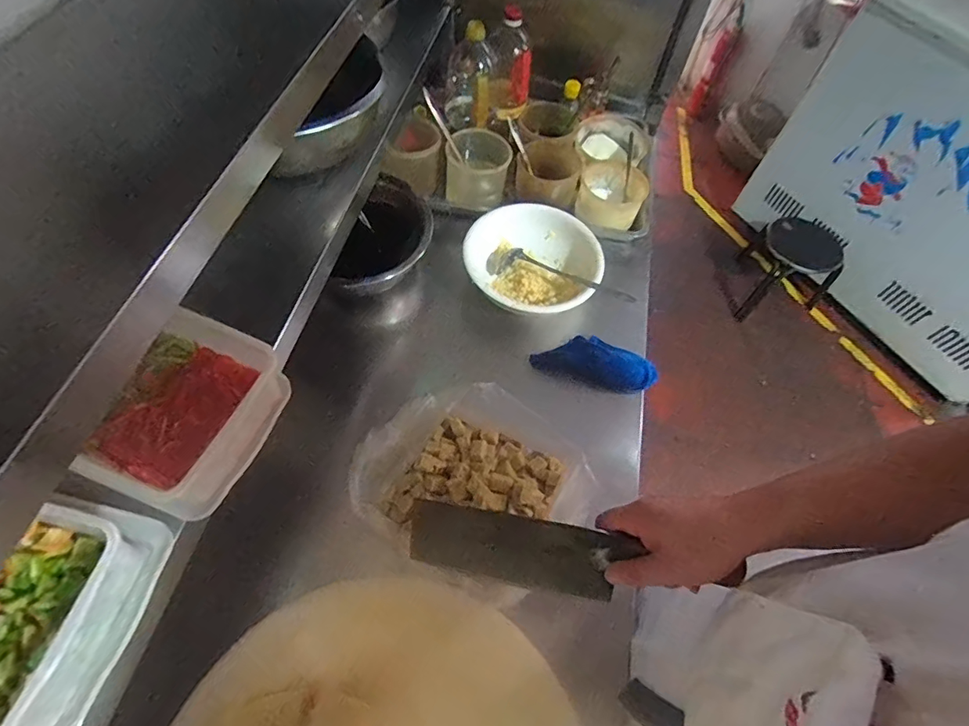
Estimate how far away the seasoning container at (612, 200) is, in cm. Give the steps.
Edge pixels: (577, 194), (648, 194)
True size: about 14.8 cm
Size in pixels = 648 - 577 = 71 px
Focal length: about 490 px
Distance from the camera = focal length * true size / size in pixels = 490 * 14.8 / 71 = 102.1 cm
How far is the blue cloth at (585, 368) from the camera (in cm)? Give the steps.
Edge pixels: (532, 355), (648, 389)
True size: about 21.5 cm
Size in pixels = sqrt((648 - 532)^2 + (389 - 355)^2) = 121 px
Distance from the camera = focal length * true size / size in pixels = 490 * 21.5 / 121 = 87.1 cm
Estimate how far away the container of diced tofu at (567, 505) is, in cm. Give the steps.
Edge pixels: (357, 447), (527, 592)
True size: about 30.3 cm
Size in pixels = sqrt((527 - 357)^2 + (592 - 447)^2) = 223 px
Distance from the camera = focal length * true size / size in pixels = 490 * 30.3 / 223 = 66.6 cm
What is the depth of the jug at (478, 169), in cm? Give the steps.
Edge pixels: (477, 127), (477, 211)
True size: about 17.0 cm
Size in pixels = 211 - 127 = 84 px
Distance from the camera = focal length * true size / size in pixels = 490 * 17.0 / 84 = 99.2 cm
